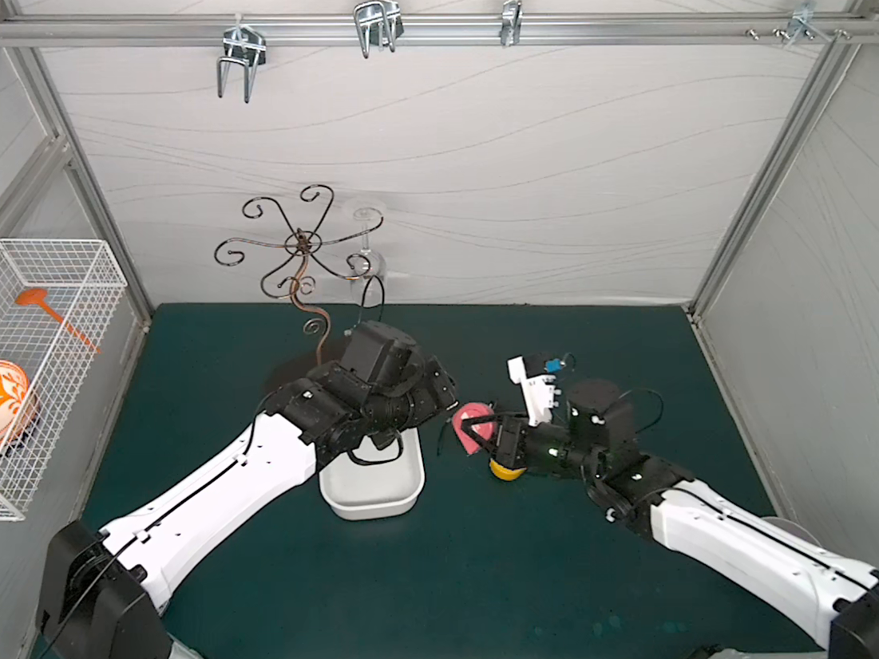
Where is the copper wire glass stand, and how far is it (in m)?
(306, 246), 0.882 m
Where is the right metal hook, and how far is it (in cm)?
(804, 9), 78.0 cm
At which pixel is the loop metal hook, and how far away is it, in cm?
(378, 22), 78.1 cm
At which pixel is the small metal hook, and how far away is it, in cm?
(510, 25), 80.0 cm
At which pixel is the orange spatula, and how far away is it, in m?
(35, 296), 0.794 m
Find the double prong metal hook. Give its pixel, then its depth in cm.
(243, 43), 79.3 cm
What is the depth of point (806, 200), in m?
0.95
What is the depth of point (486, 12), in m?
0.83
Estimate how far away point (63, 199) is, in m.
0.98
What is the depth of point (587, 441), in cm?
65.2
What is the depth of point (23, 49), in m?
0.83
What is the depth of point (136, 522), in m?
0.45
